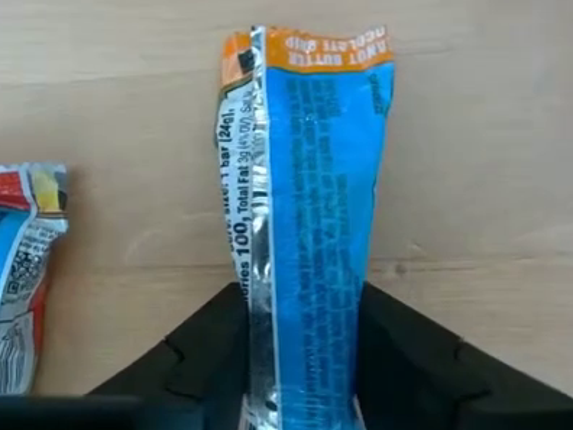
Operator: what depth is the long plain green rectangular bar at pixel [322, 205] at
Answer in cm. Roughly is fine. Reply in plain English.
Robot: I can't see the long plain green rectangular bar here.
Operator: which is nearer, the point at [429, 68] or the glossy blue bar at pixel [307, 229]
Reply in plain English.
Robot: The glossy blue bar at pixel [307, 229], it seems.
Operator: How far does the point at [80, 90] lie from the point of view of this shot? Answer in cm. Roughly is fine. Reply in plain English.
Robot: Depth: 11 cm.
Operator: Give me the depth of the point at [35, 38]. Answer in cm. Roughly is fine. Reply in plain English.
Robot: Somewhere near 11 cm.
